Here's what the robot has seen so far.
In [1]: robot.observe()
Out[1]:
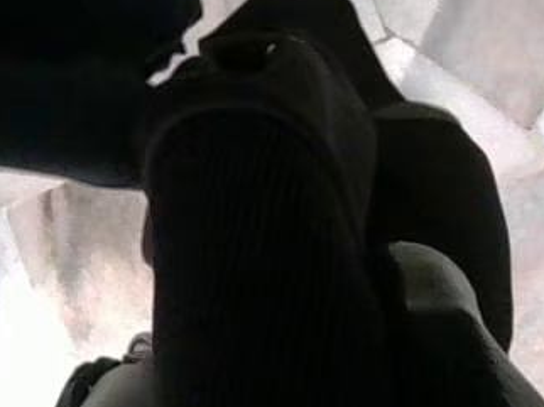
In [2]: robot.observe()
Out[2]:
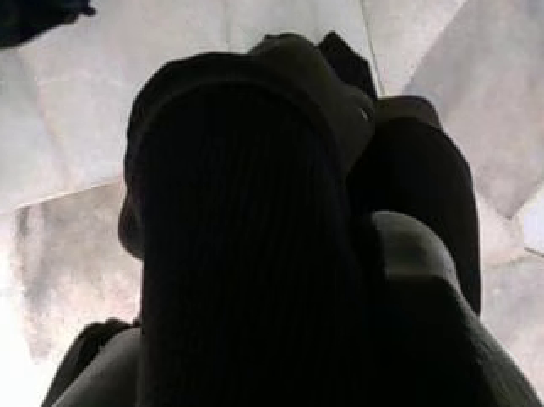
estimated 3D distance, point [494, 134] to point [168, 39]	30.8 cm
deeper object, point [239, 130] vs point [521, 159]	Point [521, 159]
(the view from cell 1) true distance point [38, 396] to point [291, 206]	68.7 cm
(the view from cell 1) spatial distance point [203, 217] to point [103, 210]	59.3 cm
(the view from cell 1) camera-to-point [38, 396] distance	68.0 cm
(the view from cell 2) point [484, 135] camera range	63.9 cm
